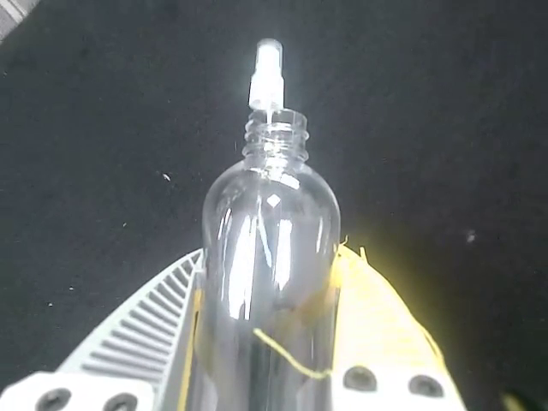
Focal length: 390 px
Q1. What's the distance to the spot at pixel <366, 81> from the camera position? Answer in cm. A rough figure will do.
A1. 25 centimetres.

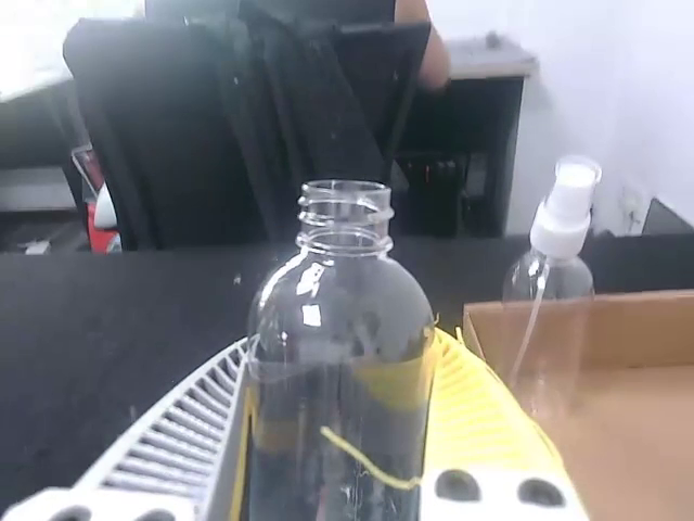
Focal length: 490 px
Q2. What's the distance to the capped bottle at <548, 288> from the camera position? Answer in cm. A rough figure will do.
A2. 24 centimetres.

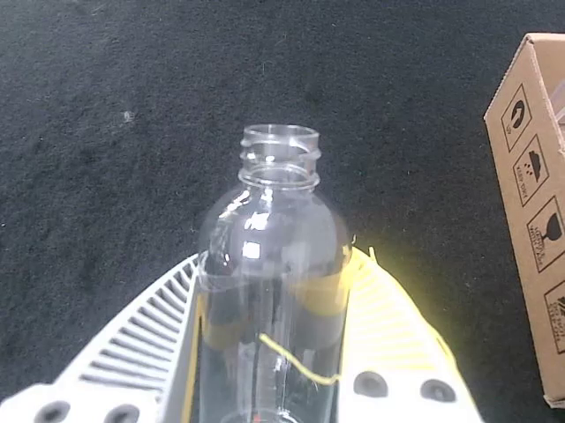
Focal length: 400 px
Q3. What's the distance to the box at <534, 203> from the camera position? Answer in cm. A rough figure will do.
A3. 17 centimetres.

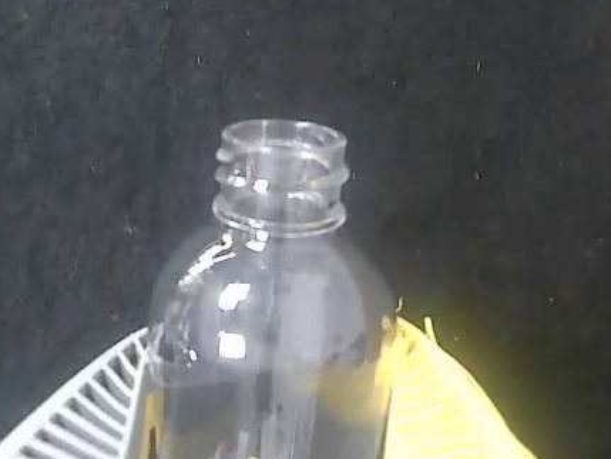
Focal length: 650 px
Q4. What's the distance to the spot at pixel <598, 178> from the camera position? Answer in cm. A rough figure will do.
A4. 19 centimetres.

